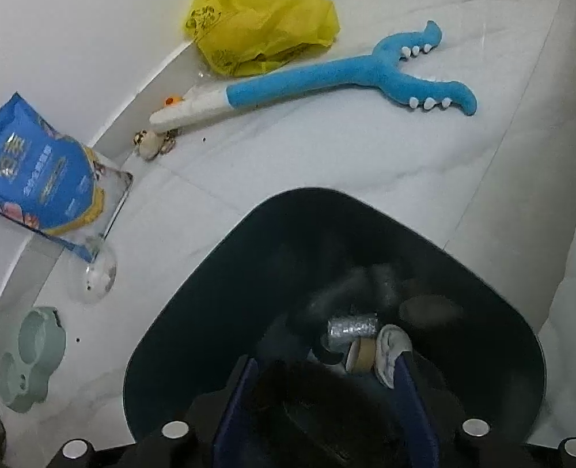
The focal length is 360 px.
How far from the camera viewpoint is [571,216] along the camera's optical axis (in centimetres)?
42.0

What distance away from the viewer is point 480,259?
1.463 feet

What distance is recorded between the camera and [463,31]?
2.162 feet

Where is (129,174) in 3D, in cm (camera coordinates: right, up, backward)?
(-35.6, 13.9, -73.3)

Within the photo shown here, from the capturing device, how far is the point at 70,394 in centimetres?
57.1

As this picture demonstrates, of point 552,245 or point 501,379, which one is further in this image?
point 552,245

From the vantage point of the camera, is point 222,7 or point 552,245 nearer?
point 552,245

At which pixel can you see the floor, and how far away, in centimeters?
(499,53), 60.2 centimeters

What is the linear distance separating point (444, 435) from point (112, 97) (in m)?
0.855

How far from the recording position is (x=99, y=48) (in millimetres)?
610

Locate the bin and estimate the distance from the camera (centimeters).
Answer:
(493, 342), 19.6 centimeters

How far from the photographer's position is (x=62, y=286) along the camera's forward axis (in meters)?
0.694

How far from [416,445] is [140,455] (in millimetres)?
66

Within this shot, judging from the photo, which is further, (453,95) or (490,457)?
(453,95)

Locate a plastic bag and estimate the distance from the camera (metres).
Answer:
(263,16), 0.640 metres

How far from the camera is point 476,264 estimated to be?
1.459ft

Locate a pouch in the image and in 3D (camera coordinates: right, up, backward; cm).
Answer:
[33, 174], at (-47.2, 12.0, -52.4)

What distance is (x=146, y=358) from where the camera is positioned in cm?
23.0

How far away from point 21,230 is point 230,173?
1.686 feet

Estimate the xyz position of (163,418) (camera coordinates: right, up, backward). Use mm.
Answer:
(-98, -136, -232)

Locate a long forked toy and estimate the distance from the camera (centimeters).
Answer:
(326, 79), 63.5 centimeters

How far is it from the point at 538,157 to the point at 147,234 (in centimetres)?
72.4
